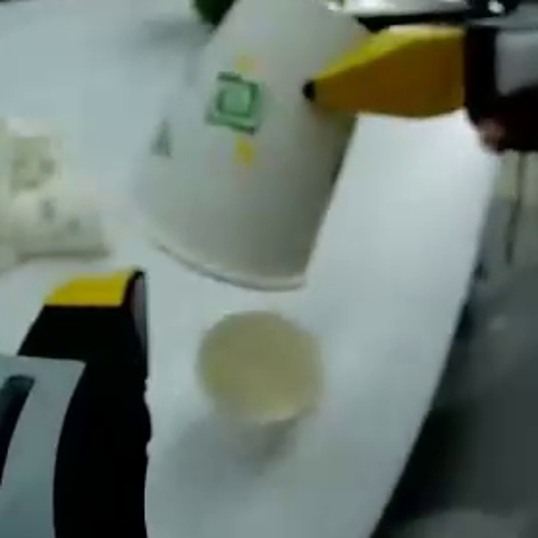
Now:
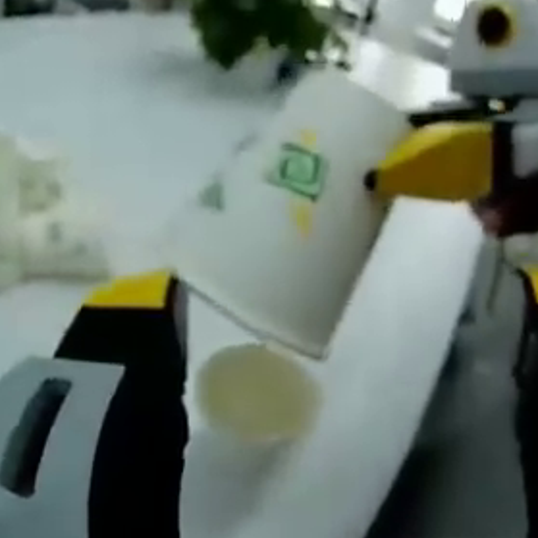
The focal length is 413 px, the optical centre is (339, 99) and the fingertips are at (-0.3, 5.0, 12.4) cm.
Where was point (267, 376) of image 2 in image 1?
[272, 344]
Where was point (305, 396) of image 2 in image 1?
[313, 363]
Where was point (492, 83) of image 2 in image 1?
out of view
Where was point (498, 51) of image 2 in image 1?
out of view
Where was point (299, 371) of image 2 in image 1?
[304, 338]
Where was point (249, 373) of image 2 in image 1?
[253, 342]
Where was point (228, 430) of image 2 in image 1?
[231, 410]
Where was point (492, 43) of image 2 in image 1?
out of view
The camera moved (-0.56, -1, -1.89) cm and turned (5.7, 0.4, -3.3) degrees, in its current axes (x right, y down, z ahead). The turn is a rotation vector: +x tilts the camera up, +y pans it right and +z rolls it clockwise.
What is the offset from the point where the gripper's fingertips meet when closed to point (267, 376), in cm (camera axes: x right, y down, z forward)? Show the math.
Match in image 1: (272, 344)
Lens distortion: too large to triangulate
Estimated depth ≈ 19.7 cm
Right of the camera ≈ -4.2 cm
Down from the camera ≈ 16.1 cm
From the fingertips = (right, down, depth) - fingertips = (-4.2, 16.1, 19.7) - (-0.3, 5.0, 12.4) = (-3.9, 11.1, 7.3) cm
If I closed now, would that point be between the fingertips? no
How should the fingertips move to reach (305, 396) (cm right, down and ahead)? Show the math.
Match in image 1: (313, 363)
Lens distortion: too large to triangulate
Estimated depth ≈ 19.0 cm
Right of the camera ≈ -2.0 cm
Down from the camera ≈ 17.0 cm
From the fingertips = (right, down, depth) - fingertips = (-2.0, 17.0, 19.0) - (-0.3, 5.0, 12.4) = (-1.7, 12.0, 6.6) cm
If I closed now, would that point be between the fingertips? no
